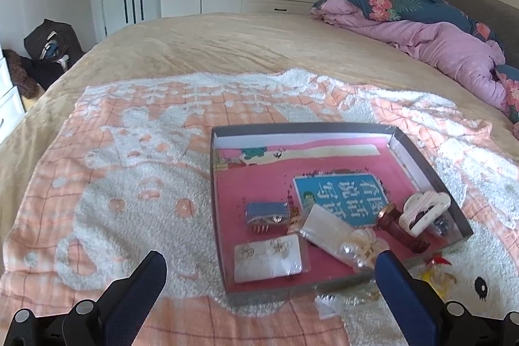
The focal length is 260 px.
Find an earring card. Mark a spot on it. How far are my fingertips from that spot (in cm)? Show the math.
Where the fingertips would meet: at (268, 251), depth: about 13.1 cm
Earring card: at (268, 263), depth: about 22.6 cm
Forward = object depth - fingertip depth = 22.6 - 13.1 = 9.5 cm
Right of the fingertips: about -0.1 cm
Down from the fingertips: about 3.7 cm
Distance = sqrt(forward^2 + right^2 + down^2) = sqrt(9.5^2 + (-0.1)^2 + 3.7^2) = 10.2 cm
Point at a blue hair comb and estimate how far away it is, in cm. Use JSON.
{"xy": [267, 213], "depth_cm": 25.3}
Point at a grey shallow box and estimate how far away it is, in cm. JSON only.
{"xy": [426, 165], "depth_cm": 33.6}
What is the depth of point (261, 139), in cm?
36.3
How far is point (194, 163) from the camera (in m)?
0.334
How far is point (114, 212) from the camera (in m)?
0.267
